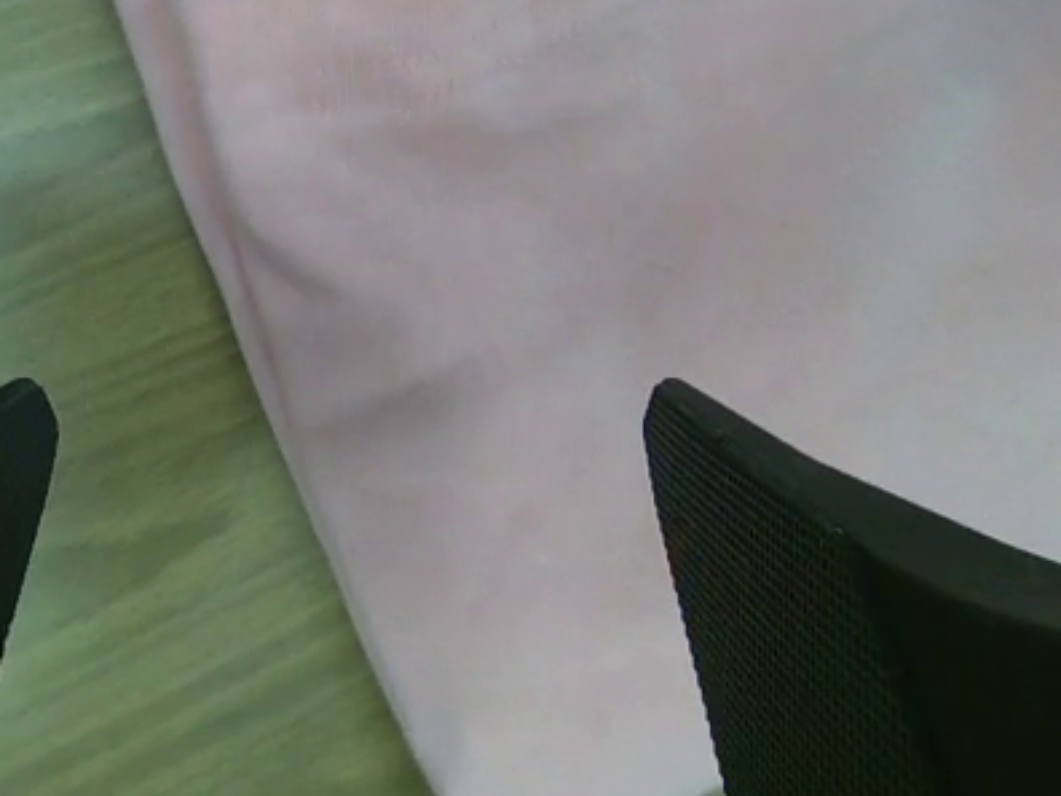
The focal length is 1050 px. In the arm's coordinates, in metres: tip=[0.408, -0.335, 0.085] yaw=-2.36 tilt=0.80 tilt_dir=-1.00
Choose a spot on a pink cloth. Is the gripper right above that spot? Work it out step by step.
Pink cloth: at (633, 4)
Spot straight below the gripper: (292, 342)
Gap right in the picture ≈ 0.066 m
Gap up in the picture ≈ 0.065 m
Picture right, in the arm's axes = (cos(yaw), sin(yaw)) = (cos(-2.36), sin(-2.36)) = (-0.710, -0.704)
Picture up, in the arm's axes = (-sin(yaw), cos(yaw)) = (0.704, -0.710)
Move = gap right · picture right + gap up · picture up = 0.066 · (-0.710, -0.704) + 0.065 · (0.704, -0.710) = (-0.001, -0.093) m
Goal = tip + move = (0.408, -0.335) + (-0.001, -0.093) = (0.407, -0.428) m
Distance to move = √((-0.001)² + (-0.093)²) = 0.093 m
Lined up (within 0.02 m)? 0.093 ≥ 0.02, so no
